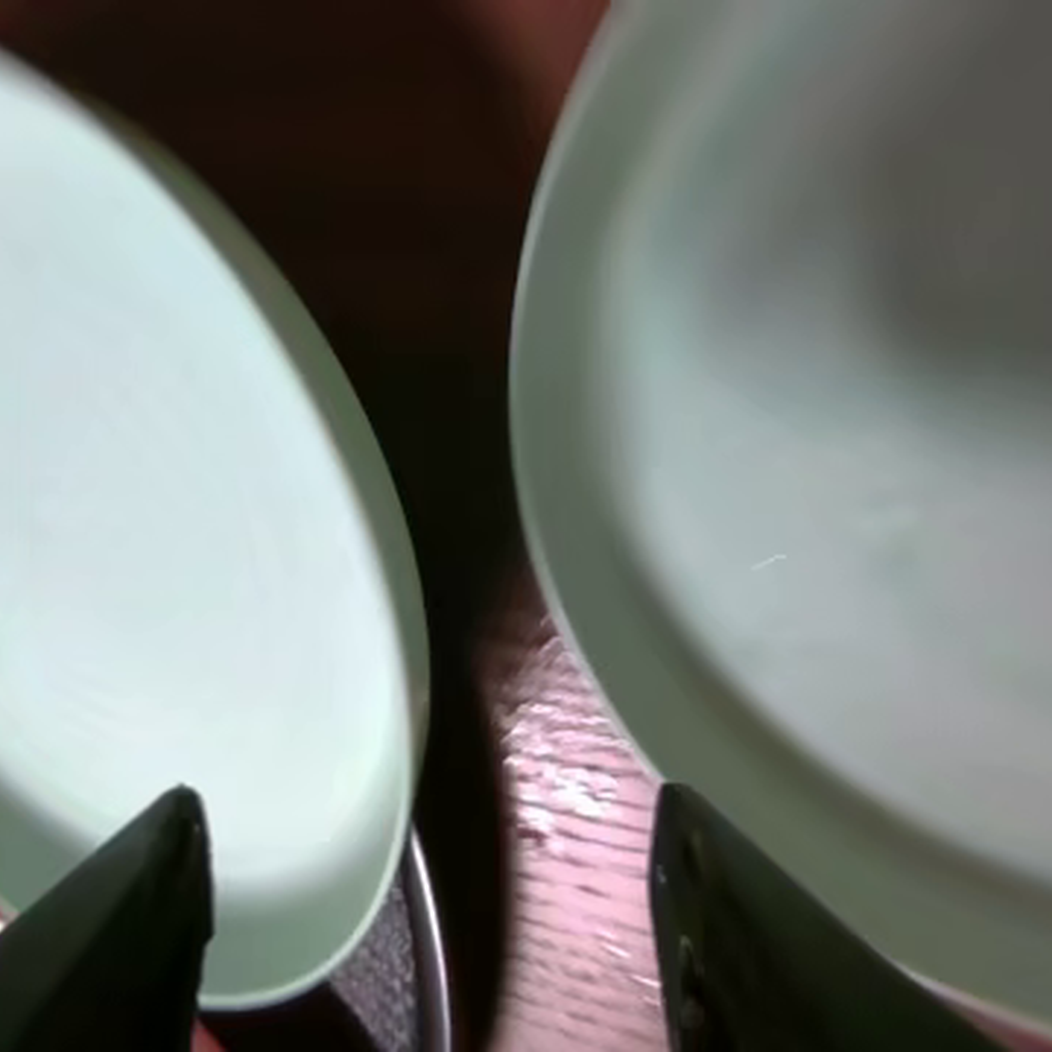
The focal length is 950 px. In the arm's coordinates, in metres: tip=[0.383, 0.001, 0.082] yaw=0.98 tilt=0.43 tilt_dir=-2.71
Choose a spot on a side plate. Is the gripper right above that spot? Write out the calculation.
Side plate: at (951, 498)
Going straight down, the gripper lands at: (585, 631)
Offset right in the picture ~ 0.056 m
Offset up in the picture ~ 0.028 m
Picture right, in the arm's axes = (cos(yaw), sin(yaw)) = (cos(0.98), sin(0.98)) = (0.557, 0.830)
Picture up, in the arm's axes = (-sin(yaw), cos(yaw)) = (-0.830, 0.557)
Move = offset right * picture right + offset up * picture up = 0.056 * (0.557, 0.830) + 0.028 * (-0.830, 0.557) = (0.008, 0.062) m
New position = tip + move = (0.383, 0.001) + (0.008, 0.062) = (0.391, 0.063) m
Length of the move = sqrt(0.008**2 + 0.062**2) = 0.063 m
Lined up (within 0.02 m)? 0.063 >= 0.02, so no
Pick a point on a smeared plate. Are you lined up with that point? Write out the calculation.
Smeared plate: at (45, 585)
Going straight down, the gripper lands at: (585, 631)
Offset right in the picture ~ -0.130 m
Offset up in the picture ~ -0.007 m, after correcting for the viewing angle (in raw pixels, the point is above the landing spot)
Picture right, in the arm's axes = (cos(yaw), sin(yaw)) = (cos(0.98), sin(0.98)) = (0.557, 0.830)
Picture up, in the arm's axes = (-sin(yaw), cos(yaw)) = (-0.830, 0.557)
Move = offset right * picture right + offset up * picture up = -0.130 * (0.557, 0.830) + (-0.007) * (-0.830, 0.557) = (-0.067, -0.112) m
New position = tip + move = (0.383, 0.001) + (-0.067, -0.112) = (0.316, -0.111) m
Length of the move = sqrt((-0.067)**2 + (-0.112)**2) = 0.131 m
Lined up (within 0.02 m)? 0.131 >= 0.02, so no
